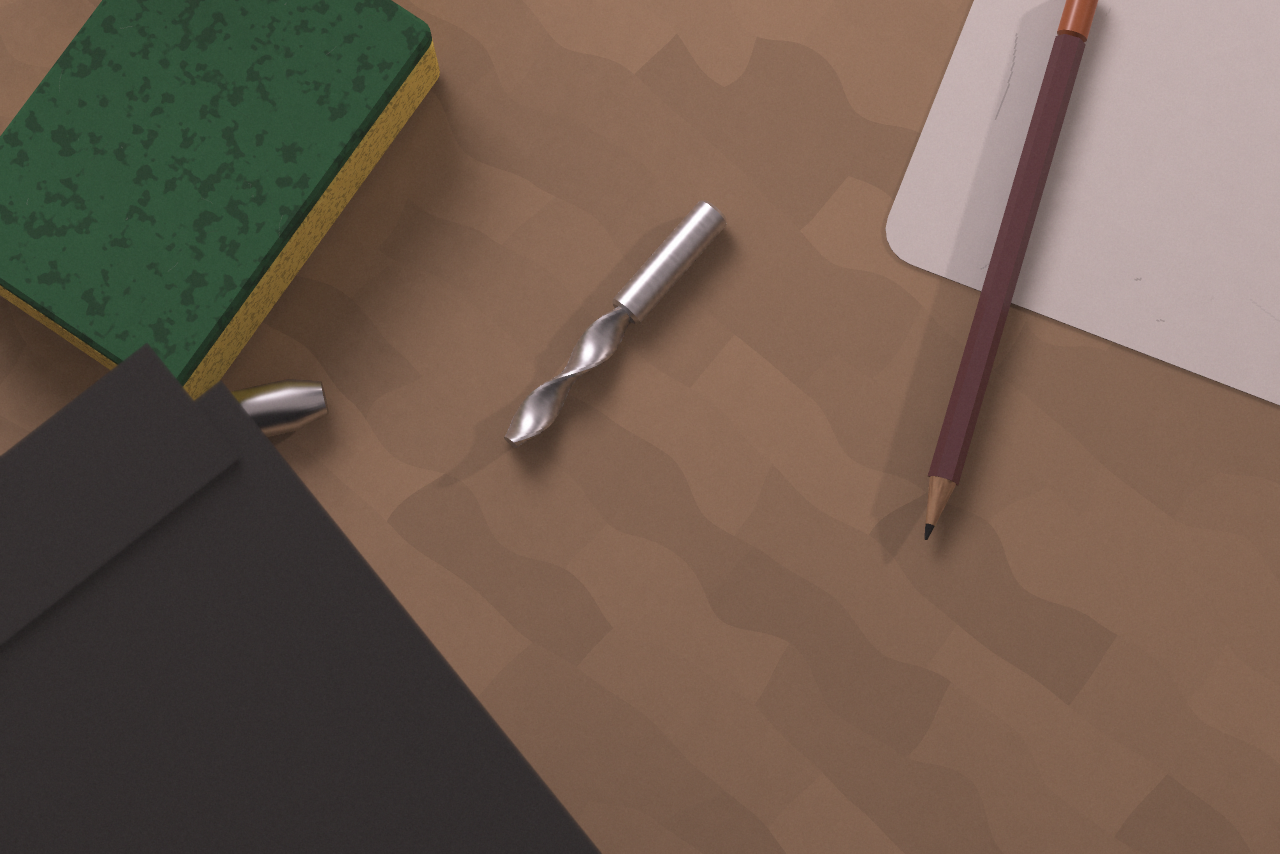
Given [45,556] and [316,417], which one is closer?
[45,556]

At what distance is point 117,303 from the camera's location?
64.5 cm

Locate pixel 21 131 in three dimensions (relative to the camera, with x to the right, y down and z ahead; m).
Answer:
(-0.135, -0.065, 0.653)

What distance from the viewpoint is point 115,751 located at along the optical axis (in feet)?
0.982

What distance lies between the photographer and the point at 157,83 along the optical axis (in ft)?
2.148

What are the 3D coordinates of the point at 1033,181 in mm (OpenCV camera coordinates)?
(89, -55, 672)

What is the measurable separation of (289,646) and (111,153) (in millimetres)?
369

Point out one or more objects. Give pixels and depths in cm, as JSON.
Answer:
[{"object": "pencil", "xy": [1007, 256], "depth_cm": 66.9}]

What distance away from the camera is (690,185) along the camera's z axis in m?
0.680

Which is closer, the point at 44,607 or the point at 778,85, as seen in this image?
the point at 44,607

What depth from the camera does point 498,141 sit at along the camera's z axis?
2.240ft

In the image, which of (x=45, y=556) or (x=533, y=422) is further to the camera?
(x=533, y=422)

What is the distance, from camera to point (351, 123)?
25.69 inches

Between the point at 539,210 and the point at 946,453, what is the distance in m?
0.108

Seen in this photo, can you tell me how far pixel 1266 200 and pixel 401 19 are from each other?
200 millimetres

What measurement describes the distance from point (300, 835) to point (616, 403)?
14.82 inches

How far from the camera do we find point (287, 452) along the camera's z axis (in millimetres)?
668

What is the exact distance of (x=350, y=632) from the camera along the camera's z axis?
30.1 centimetres
